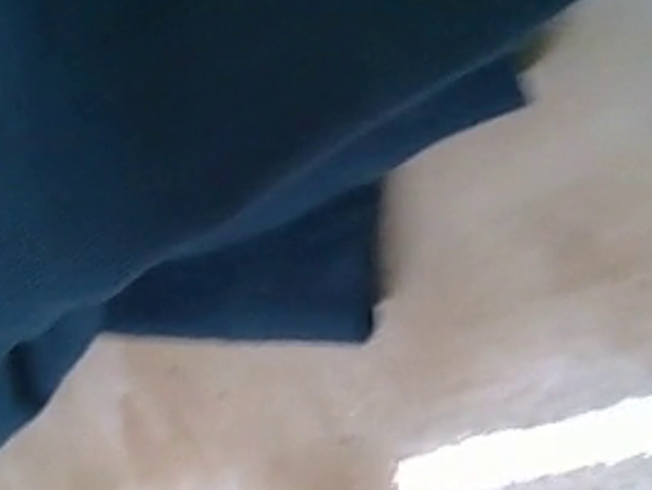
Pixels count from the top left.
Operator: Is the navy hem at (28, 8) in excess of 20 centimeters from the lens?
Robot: no
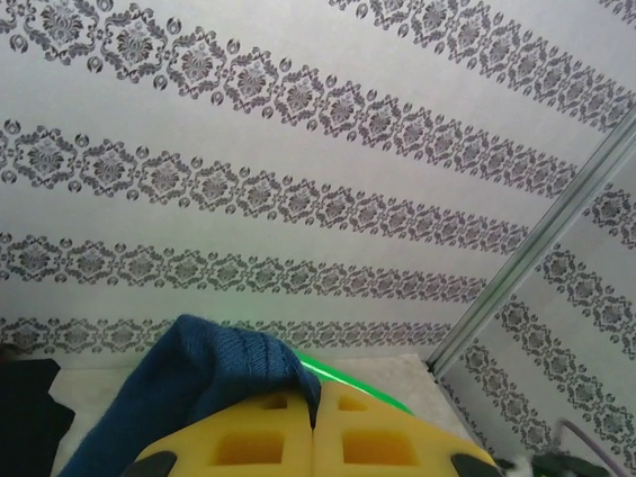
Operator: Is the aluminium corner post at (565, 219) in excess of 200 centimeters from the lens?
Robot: no
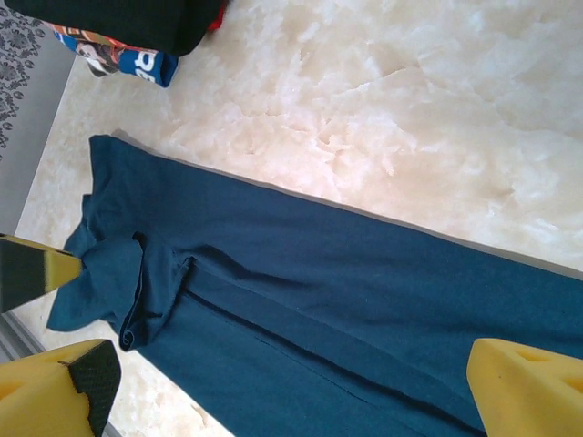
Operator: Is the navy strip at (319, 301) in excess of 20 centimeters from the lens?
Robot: yes
